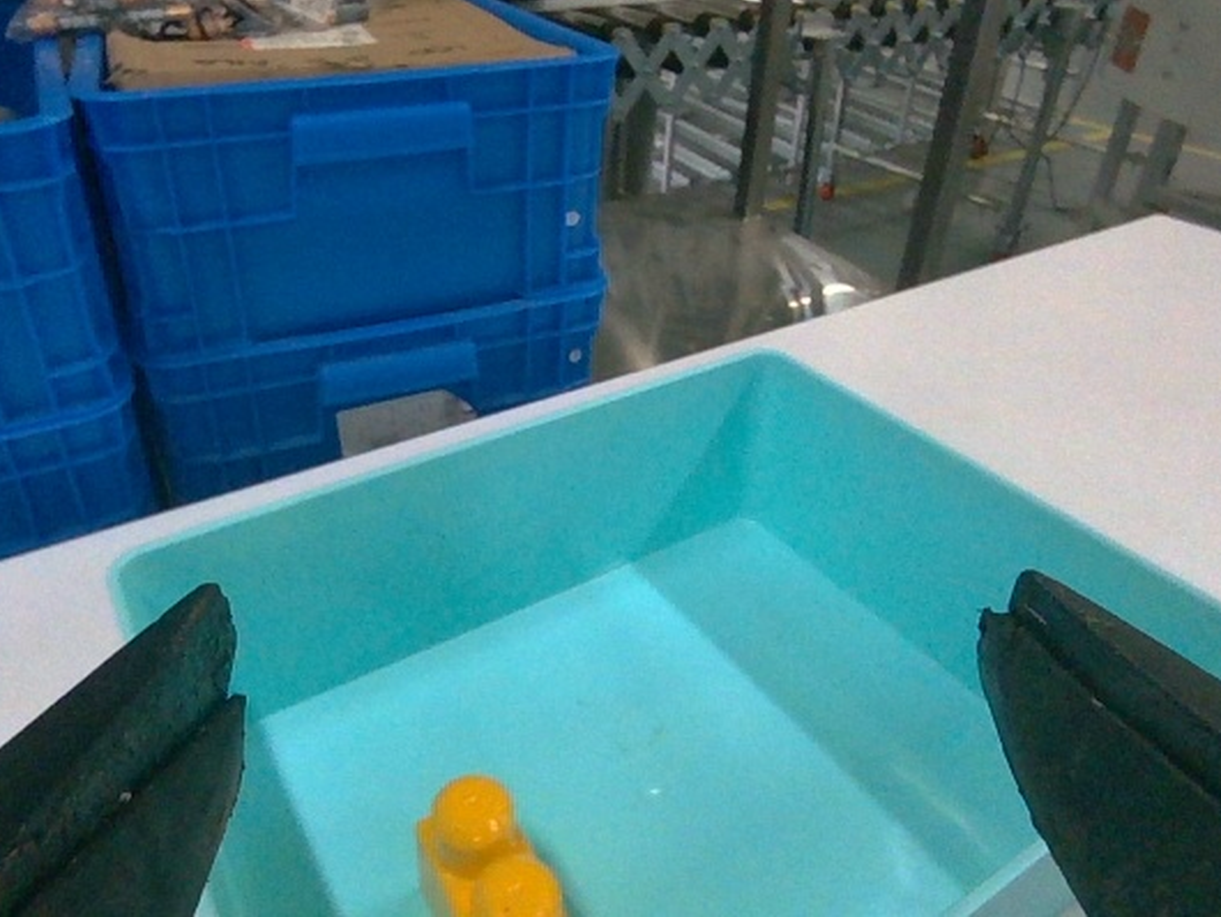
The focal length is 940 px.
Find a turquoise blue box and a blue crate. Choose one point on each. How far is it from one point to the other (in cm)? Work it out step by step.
Turquoise blue box: at (680, 604), depth: about 44.0 cm
Blue crate: at (279, 208), depth: about 53.5 cm
Offset across the image: about 29.8 cm
Depth offset = 53.5 - 44.0 = 9.5 cm
Total distance = sqrt(offset across the image^2 + depth offset^2) = sqrt(29.8^2 + 9.5^2) = 31.3 cm
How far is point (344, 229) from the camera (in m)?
0.557
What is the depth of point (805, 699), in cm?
39.3
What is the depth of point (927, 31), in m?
2.028
